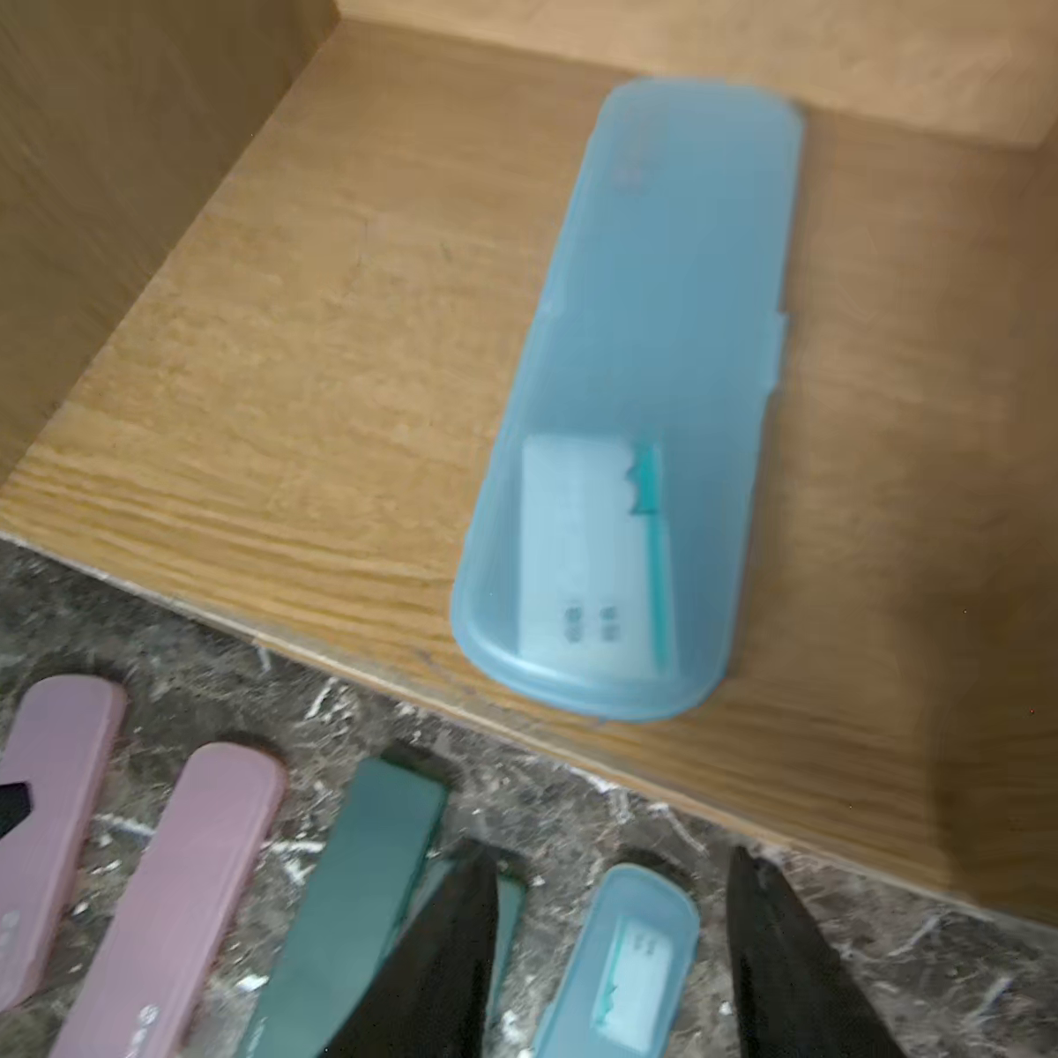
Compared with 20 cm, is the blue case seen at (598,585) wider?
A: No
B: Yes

A

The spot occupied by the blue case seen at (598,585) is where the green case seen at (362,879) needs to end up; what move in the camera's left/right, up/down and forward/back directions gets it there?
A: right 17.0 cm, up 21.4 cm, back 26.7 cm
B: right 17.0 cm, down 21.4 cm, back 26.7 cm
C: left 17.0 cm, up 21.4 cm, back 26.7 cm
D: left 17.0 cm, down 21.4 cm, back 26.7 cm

A

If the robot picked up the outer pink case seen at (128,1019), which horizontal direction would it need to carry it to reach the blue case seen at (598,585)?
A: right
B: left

A

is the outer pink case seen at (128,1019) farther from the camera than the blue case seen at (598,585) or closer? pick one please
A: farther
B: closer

A

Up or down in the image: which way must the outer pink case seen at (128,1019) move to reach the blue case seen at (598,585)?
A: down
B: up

B

